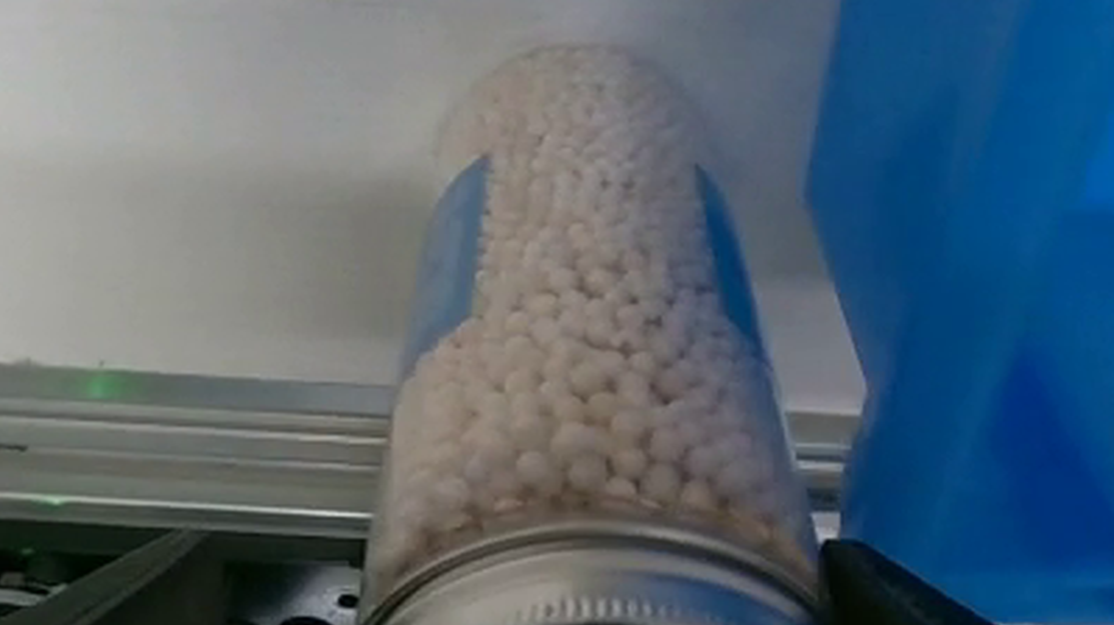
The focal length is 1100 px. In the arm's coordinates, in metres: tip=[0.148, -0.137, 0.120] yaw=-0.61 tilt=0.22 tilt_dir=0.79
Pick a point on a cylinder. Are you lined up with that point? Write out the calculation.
Cylinder: pixel (587, 400)
Spot straight below the gripper: (511, 560)
Offset right in the image ≈ 0.009 m
Offset up in the image ≈ 0.029 m
Image right, in the arm's axes = (cos(yaw), sin(yaw)) = (cos(-0.61), sin(-0.61)) = (0.820, -0.573)
Image up, in the arm's axes = (-sin(yaw), cos(yaw)) = (0.573, 0.820)
Move = offset right · image right + offset up · image up = 0.009 · (0.820, -0.573) + 0.029 · (0.573, 0.820) = (0.024, 0.019) m
Target = tip + move = (0.148, -0.137) + (0.024, 0.019) = (0.172, -0.118) m
Length of the move = √(0.024² + 0.019²) = 0.031 m
Lined up (within 0.02 m)? 0.031 ≥ 0.02, so no
